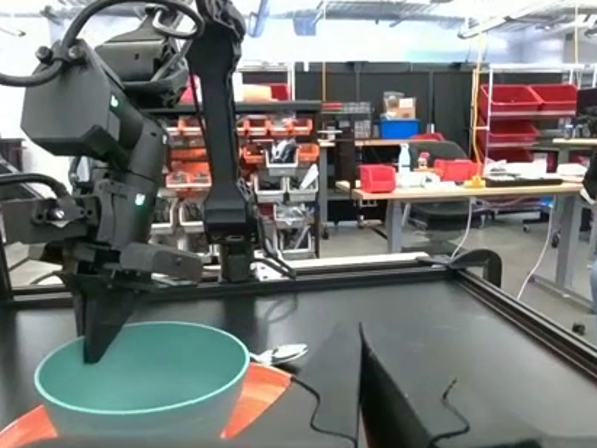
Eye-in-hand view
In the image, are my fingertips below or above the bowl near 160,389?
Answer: In the image, the fingertips are above the bowl near 160,389.
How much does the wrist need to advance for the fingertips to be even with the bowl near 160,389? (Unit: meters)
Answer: About 0.228 meters.
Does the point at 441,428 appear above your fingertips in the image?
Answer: No.
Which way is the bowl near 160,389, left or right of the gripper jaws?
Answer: Left, that's it.
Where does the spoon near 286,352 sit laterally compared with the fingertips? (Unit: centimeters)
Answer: It's 3.8 centimeters left.
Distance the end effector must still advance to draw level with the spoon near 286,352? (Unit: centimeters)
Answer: 34.6 centimeters forward.
